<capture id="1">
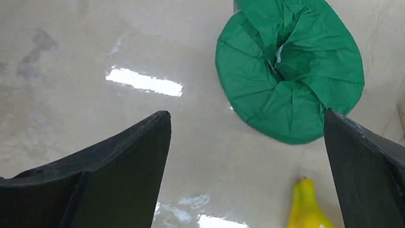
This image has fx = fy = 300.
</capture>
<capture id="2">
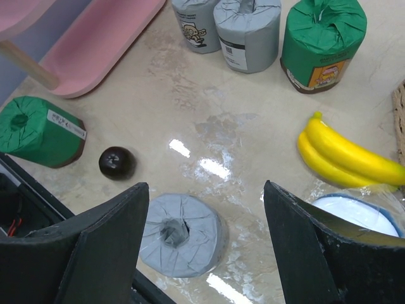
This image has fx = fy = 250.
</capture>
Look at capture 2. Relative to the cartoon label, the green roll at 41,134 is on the left in the image.
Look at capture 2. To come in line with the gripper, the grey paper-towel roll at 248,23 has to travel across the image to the left.
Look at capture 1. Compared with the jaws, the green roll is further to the right in the image.
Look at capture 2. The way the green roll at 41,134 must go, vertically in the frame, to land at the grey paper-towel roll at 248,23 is up.
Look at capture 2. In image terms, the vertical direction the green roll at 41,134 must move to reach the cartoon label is up.
